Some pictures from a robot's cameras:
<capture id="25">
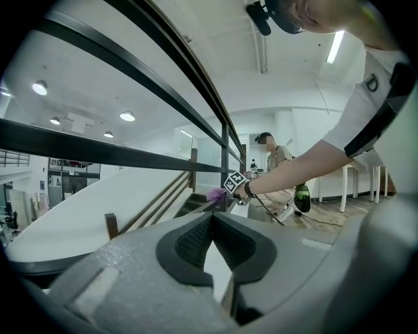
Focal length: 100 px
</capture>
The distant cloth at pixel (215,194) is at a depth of 0.60 m.
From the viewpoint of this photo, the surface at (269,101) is 1.90 m away.
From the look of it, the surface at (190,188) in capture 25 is 2.56 m from the camera.
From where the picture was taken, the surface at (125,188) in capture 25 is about 1.20 m away.
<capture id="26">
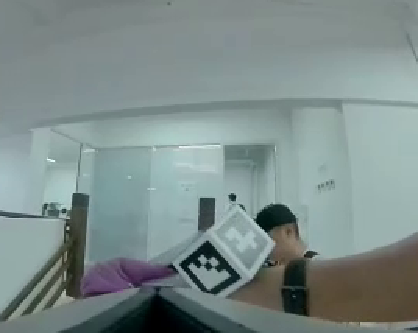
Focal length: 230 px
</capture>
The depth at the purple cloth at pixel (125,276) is 0.32 m.
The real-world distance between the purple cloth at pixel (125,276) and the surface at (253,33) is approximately 2.49 m.
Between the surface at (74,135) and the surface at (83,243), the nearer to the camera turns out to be the surface at (83,243).
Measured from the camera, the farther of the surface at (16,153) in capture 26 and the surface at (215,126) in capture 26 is the surface at (215,126) in capture 26.
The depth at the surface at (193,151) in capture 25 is 2.75 m.
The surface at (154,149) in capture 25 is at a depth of 3.73 m.
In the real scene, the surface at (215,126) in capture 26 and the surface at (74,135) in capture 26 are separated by 2.43 m, point to point.
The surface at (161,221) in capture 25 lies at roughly 1.63 m from the camera.
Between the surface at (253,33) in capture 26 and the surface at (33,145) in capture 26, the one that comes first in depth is the surface at (253,33) in capture 26.
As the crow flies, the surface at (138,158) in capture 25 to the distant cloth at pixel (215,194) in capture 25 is 0.52 m.
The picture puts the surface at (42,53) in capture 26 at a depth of 2.47 m.
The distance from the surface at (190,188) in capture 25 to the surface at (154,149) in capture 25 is 2.48 m.
